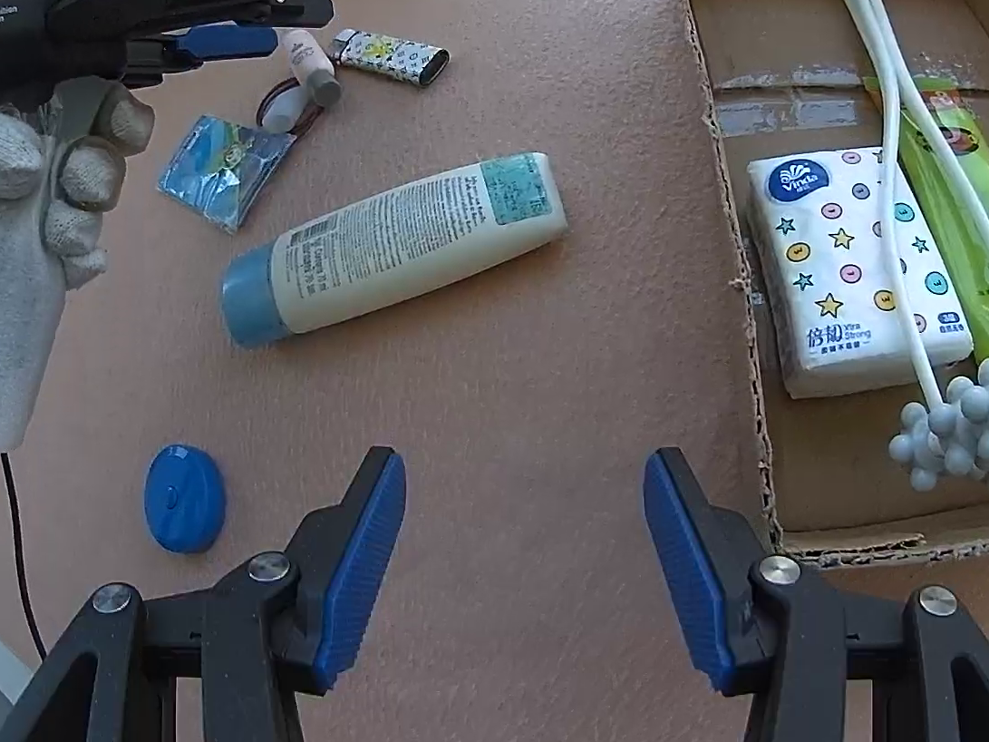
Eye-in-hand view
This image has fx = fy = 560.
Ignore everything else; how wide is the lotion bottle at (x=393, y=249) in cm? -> 4.3
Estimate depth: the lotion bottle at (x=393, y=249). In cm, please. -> 19.6
